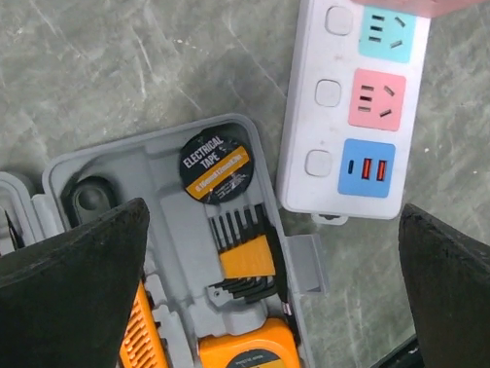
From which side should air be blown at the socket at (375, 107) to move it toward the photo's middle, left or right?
Right.
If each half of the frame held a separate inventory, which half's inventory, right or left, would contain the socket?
Right.
